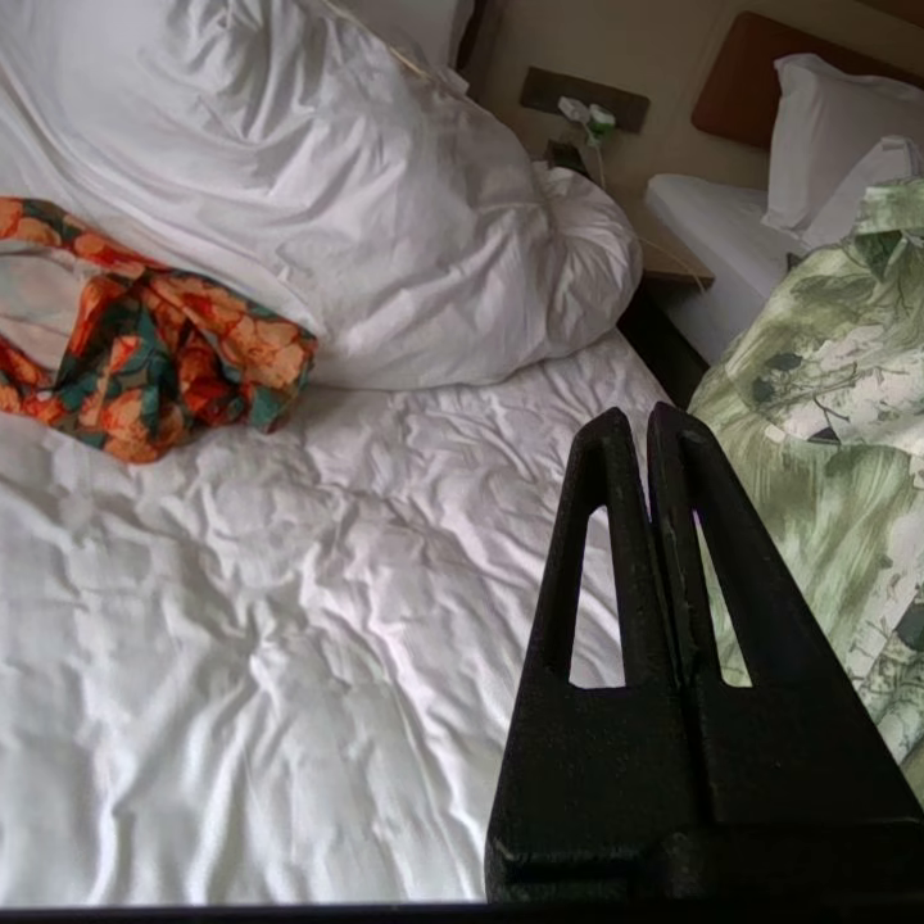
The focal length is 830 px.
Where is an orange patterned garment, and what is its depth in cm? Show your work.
Pixel: (87, 338)
Edge pixels: (32, 416), (108, 239)
Size in the image = √((108 - 32)² + (416 - 239)²) = 193 px
True size ≈ 20.1 cm
Depth = focal length × true size / size in the image = 830 × 20.1 / 193 = 86.4 cm
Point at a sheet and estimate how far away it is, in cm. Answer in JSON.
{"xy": [128, 684], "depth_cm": 64.1}
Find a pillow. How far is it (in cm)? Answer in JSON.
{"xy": [898, 152], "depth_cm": 191.3}
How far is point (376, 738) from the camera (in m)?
0.681
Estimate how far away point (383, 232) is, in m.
0.959
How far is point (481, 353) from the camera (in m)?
1.075
